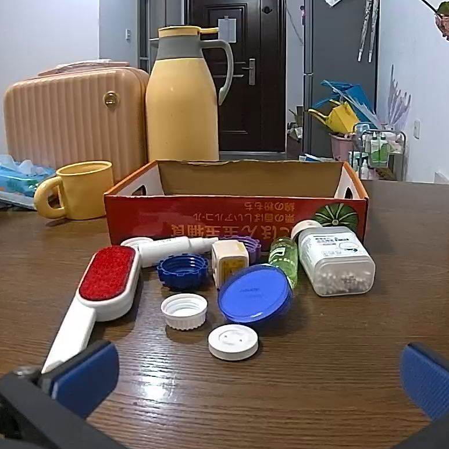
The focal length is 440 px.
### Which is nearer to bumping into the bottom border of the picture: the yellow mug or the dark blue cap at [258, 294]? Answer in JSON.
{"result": "the dark blue cap"}

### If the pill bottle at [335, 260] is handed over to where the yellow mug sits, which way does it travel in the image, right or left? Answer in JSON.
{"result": "left"}

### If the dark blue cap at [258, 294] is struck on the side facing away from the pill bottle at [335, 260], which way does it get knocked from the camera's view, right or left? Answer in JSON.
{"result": "right"}

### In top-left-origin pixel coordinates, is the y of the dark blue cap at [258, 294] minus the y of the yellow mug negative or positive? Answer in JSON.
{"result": "positive"}

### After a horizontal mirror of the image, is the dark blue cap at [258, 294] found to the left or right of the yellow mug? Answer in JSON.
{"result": "left"}

